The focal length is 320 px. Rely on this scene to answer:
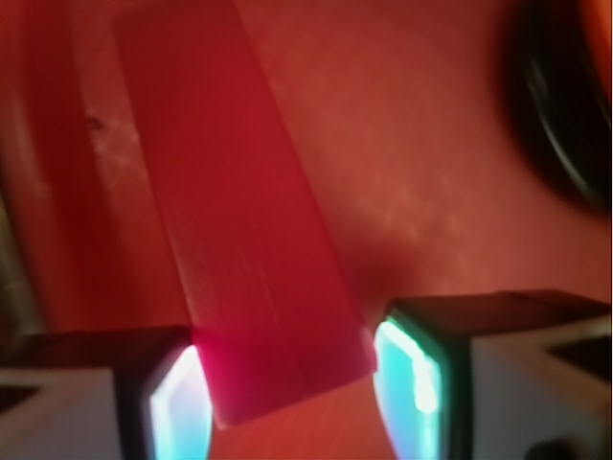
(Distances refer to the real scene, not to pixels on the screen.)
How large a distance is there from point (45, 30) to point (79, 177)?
4.7 centimetres

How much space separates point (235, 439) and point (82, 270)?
0.07 meters

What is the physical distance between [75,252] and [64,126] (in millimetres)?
36

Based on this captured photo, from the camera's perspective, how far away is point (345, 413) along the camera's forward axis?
0.09 metres

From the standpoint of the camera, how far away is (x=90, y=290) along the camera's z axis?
0.09 meters

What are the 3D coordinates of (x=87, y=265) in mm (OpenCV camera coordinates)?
(-57, 9, 86)

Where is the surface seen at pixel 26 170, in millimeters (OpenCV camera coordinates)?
(-75, -18, 83)

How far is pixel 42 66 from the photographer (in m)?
0.08

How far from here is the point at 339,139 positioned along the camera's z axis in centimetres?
9.2

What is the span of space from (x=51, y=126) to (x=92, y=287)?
47 millimetres

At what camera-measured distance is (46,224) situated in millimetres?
85

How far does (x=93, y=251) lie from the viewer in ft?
0.28

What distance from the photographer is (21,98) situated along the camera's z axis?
0.270 ft

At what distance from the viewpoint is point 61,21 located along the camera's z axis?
0.279 feet

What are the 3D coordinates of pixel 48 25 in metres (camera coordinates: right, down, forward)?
(-0.073, -0.063, 0.084)

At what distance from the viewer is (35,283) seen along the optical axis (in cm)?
8.6

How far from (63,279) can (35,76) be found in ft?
0.20

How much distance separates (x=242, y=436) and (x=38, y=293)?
0.07 metres
